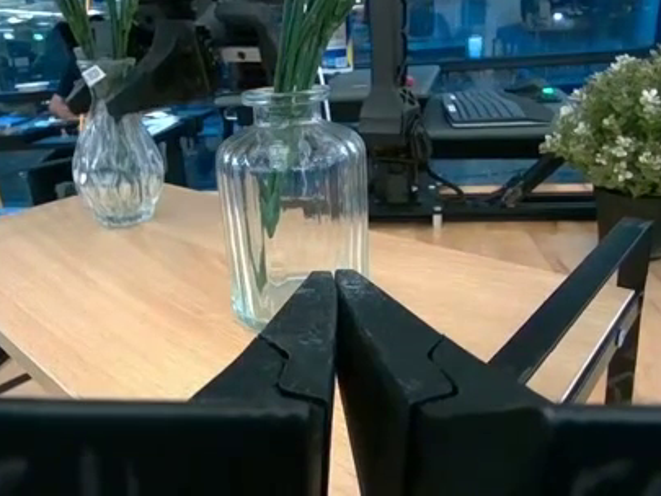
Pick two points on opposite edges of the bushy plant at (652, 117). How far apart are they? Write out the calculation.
Actual span ≈ 14.2 cm
Opposite edges: (650, 58), (656, 195)
Apparent span = √((656 - 650)² + (195 - 58)²) = 137 px
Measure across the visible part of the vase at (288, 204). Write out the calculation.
Actual span ≈ 5.9 cm
Opposite edges: (225, 212), (366, 196)
Apparent span = √((366 - 225)² + (212 - 196)²) = 142 px
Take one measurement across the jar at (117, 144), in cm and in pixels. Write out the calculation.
Actual span ≈ 5.3 cm
Opposite edges: (77, 144), (155, 144)
Apparent span = 155 - 77 = 78 px
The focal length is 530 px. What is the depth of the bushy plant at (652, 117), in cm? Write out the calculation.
Distance = focal length · actual span / apparent span = 530 · 14.2 / 137 = 54.9 cm
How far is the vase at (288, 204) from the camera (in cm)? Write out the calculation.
Distance = focal length · actual span / apparent span = 530 · 5.9 / 142 = 22.0 cm
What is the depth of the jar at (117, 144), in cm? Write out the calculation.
Distance = focal length · actual span / apparent span = 530 · 5.3 / 78 = 36.0 cm
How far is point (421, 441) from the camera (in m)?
0.056
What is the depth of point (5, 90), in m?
3.598
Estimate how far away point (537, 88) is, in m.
1.388
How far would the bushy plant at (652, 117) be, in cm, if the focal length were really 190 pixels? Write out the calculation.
Distance = focal length · actual span / apparent span = 190 · 14.2 / 137 = 19.7 cm
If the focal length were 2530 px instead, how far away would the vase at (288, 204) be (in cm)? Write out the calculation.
Distance = focal length · actual span / apparent span = 2530 · 5.9 / 142 = 105.1 cm
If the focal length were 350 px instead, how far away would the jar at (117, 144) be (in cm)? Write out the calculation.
Distance = focal length · actual span / apparent span = 350 · 5.3 / 78 = 23.8 cm
